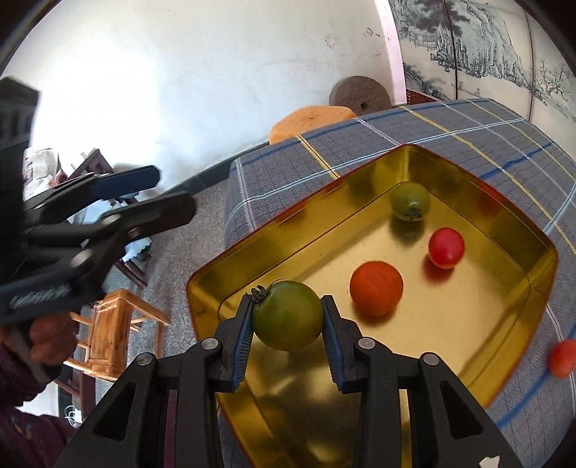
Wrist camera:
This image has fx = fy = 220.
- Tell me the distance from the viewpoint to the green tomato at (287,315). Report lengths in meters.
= 0.094
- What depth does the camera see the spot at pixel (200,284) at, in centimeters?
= 15.3
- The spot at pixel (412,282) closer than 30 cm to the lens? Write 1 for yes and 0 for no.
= 1
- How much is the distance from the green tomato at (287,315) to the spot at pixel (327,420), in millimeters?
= 86
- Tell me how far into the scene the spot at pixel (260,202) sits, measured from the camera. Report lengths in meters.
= 0.256
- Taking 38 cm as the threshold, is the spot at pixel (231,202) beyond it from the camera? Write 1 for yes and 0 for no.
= 0
